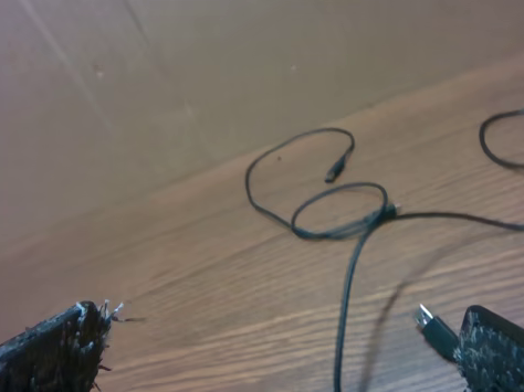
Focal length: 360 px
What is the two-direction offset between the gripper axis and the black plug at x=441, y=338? Shift 10.8cm right and 12.8cm down.
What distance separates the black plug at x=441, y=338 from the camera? Roughly 25.2cm.
